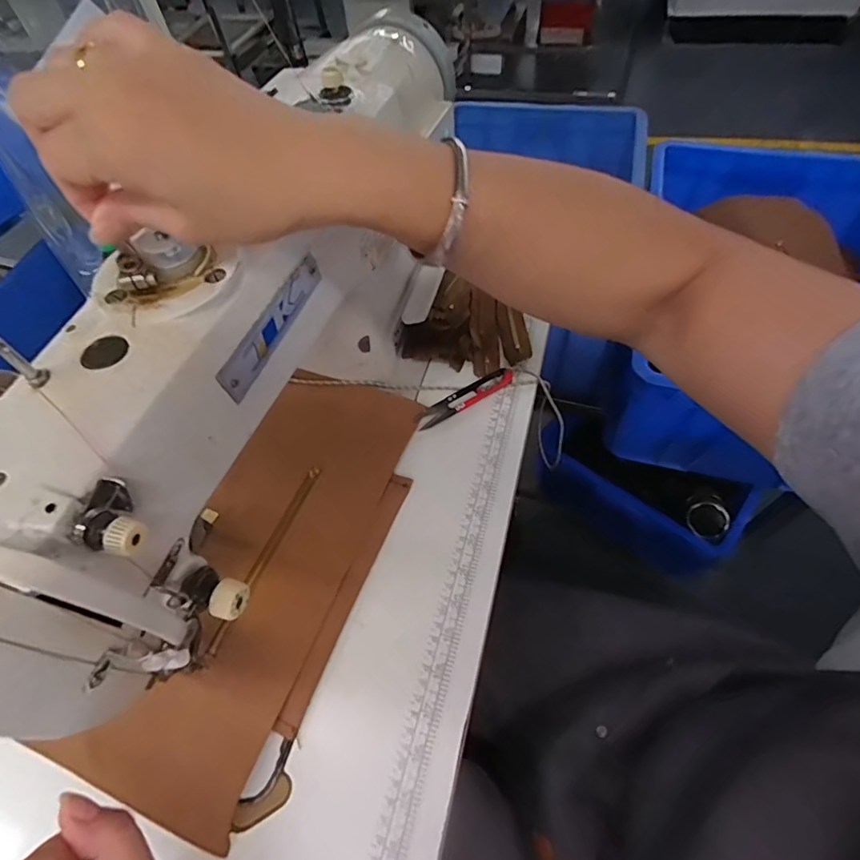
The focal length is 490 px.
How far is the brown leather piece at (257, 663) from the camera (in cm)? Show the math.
Edge pixels: (374, 387), (125, 804)
Physical size ~ 39.0 cm
Size in the image = sqrt((374 - 125)**2 + (804 - 387)**2) = 486 px
Distance from the camera = focal length * physical size / size in the image = 490 * 39.0 / 486 = 39.3 cm
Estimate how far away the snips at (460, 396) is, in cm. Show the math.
Edge pixels: (417, 423), (513, 372)
Physical size ~ 10.6 cm
Size in the image = sqrt((513 - 417)**2 + (423 - 372)**2) = 109 px
Distance from the camera = focal length * physical size / size in the image = 490 * 10.6 / 109 = 47.7 cm
